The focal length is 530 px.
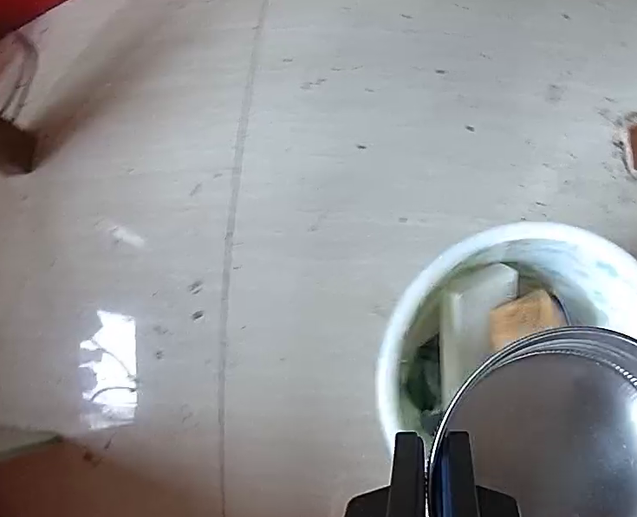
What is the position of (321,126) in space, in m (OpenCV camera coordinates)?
(-0.001, -0.123, 0.490)

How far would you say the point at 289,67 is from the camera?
1.665 ft

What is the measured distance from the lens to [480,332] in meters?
0.329

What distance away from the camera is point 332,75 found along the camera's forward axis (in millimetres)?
500

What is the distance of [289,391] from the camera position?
1.467 feet

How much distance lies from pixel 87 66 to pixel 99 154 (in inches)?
4.75

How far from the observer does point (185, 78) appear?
521mm

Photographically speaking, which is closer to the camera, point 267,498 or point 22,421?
point 267,498

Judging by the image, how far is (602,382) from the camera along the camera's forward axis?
12.4cm

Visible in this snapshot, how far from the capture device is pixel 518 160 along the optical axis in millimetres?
460

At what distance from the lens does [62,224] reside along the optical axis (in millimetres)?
509

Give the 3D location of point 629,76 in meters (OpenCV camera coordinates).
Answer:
(0.310, -0.200, 0.463)

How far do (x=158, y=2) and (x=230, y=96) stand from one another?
0.580ft

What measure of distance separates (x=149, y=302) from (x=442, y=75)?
347 mm

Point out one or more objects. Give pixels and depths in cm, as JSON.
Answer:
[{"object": "round tin", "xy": [587, 460], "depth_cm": 12.2}]

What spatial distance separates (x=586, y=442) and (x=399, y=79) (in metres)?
0.430

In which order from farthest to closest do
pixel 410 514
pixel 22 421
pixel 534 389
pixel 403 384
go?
pixel 22 421 > pixel 403 384 > pixel 534 389 > pixel 410 514

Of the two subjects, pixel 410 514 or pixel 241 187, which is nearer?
pixel 410 514
